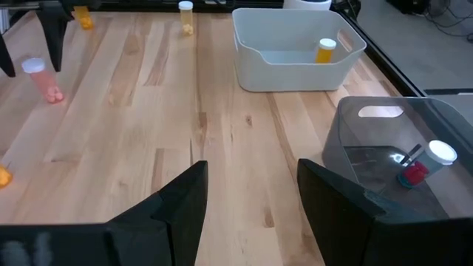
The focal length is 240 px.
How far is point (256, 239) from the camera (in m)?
0.24
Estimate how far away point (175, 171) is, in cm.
28.4
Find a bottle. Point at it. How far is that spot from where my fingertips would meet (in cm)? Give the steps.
Where the fingertips would meet: at (258, 172), depth ≈ 10.9 cm
Bottle: at (33, 65), depth ≈ 30.8 cm
Forward = object depth - fingertip depth = 30.8 - 10.9 = 19.9 cm
Right of the fingertips ≈ -27.1 cm
Down from the fingertips ≈ -10.4 cm
Distance = √(forward² + right² + down²) = √(19.9² + (-27.1)² + (-10.4)²) = 35.2 cm
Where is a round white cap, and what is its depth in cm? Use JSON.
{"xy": [327, 43], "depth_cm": 38.3}
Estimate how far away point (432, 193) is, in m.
0.28
